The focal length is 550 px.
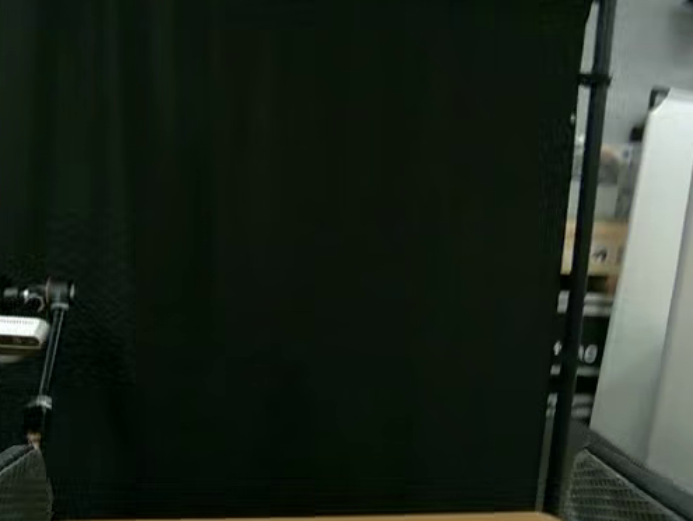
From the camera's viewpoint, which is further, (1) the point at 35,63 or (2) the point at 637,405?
(2) the point at 637,405

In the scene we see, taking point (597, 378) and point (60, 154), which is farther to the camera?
point (597, 378)

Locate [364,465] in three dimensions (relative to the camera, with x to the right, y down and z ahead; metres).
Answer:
(0.031, 0.364, 0.955)

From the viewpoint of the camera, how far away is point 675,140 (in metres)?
2.268

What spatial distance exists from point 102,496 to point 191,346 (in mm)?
292

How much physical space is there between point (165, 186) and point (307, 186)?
0.743ft

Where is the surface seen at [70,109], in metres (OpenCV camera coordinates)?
(-0.427, -0.234, 0.816)

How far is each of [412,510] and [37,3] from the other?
3.436ft

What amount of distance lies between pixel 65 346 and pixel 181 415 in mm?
217

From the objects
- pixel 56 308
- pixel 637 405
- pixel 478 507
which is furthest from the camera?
pixel 637 405

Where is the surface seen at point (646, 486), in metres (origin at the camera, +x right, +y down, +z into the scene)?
(0.041, 0.031, 0.076)

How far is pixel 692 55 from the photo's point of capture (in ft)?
7.640

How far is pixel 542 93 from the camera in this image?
0.974 metres

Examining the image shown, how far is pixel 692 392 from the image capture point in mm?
1981

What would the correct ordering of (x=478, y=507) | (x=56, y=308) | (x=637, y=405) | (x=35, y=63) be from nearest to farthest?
(x=56, y=308), (x=35, y=63), (x=478, y=507), (x=637, y=405)

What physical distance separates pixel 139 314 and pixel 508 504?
76.6 centimetres

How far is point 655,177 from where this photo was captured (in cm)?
226.9

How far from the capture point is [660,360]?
223.9 cm

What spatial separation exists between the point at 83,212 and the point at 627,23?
2.279 meters

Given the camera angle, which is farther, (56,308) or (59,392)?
(59,392)

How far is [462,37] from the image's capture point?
935mm

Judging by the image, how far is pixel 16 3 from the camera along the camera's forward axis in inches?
30.98

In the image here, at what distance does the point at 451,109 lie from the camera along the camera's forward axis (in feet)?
3.081
